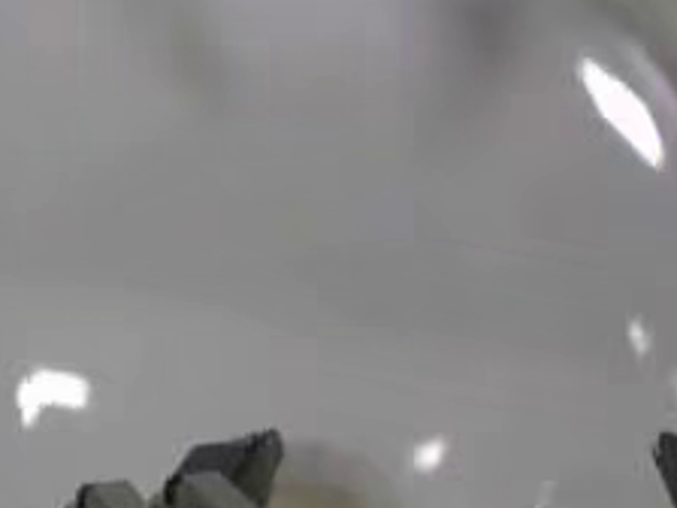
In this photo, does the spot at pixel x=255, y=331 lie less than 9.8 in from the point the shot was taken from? no
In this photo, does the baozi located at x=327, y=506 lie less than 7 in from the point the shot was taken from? no
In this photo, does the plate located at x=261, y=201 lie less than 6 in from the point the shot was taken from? no
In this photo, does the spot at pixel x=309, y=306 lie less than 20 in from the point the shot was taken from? yes
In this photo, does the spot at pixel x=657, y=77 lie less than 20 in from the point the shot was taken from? yes
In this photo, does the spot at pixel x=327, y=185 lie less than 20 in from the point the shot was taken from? yes
